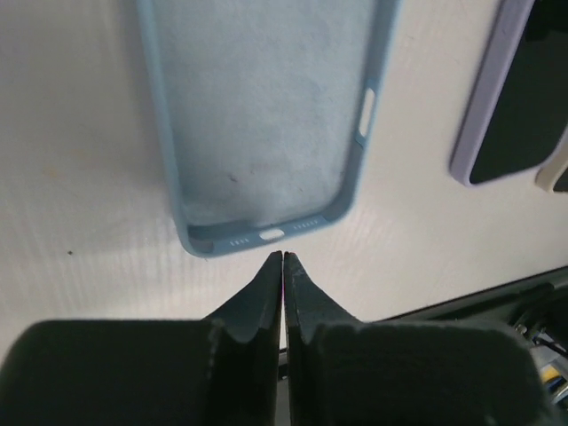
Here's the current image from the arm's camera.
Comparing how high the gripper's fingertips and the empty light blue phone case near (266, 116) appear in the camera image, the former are lower.
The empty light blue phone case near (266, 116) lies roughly 5.9 centimeters from the fingertips.
